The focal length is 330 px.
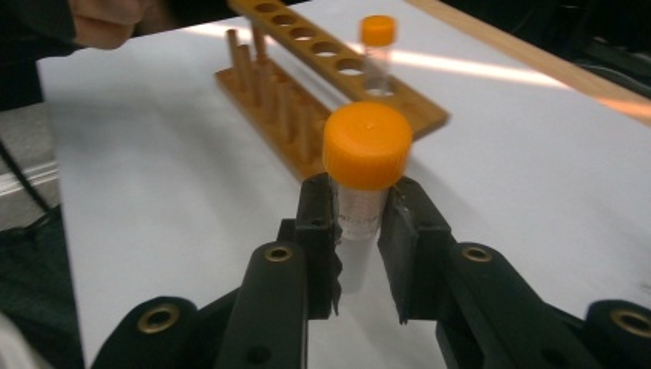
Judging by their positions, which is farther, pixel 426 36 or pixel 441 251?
pixel 426 36

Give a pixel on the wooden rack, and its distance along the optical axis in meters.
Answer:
[330,69], 0.230 meters

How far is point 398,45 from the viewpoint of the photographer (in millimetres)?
433

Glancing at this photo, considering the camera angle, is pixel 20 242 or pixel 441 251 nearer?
pixel 441 251

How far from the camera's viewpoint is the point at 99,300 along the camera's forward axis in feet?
0.68

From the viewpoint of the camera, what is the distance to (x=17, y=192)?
1.05 meters

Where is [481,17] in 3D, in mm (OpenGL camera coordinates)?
(646, 686, -1369)

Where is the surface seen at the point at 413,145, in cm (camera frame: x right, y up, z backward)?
(8.2, 3.6, -30.8)

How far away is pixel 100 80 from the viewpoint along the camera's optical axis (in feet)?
1.21

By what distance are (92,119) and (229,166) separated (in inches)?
6.25

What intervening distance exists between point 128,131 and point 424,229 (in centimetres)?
32.4

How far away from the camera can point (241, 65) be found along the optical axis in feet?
1.00

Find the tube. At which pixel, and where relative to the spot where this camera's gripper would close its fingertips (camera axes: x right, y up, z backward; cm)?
(361, 214), offset (0.1, -0.1, 2.7)

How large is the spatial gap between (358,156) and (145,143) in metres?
0.30

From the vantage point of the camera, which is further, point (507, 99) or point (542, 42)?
point (542, 42)

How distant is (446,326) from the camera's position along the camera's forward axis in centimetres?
7.6

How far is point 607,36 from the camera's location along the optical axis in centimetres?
171.8

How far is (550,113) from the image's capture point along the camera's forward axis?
34.4 centimetres

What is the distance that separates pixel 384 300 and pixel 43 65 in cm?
46.0
